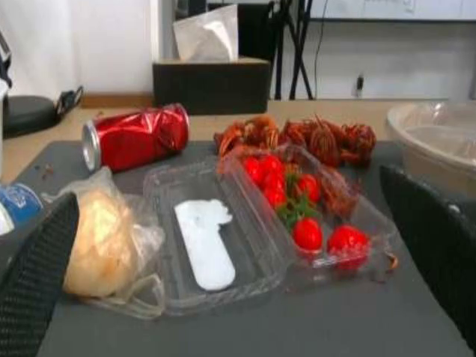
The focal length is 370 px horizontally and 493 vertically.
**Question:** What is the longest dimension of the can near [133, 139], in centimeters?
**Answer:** Approximately 14.7 centimetres

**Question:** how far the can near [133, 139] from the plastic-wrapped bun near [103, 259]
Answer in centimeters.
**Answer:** Approximately 22.4 centimetres

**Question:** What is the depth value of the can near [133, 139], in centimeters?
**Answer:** Approximately 48.7 centimetres

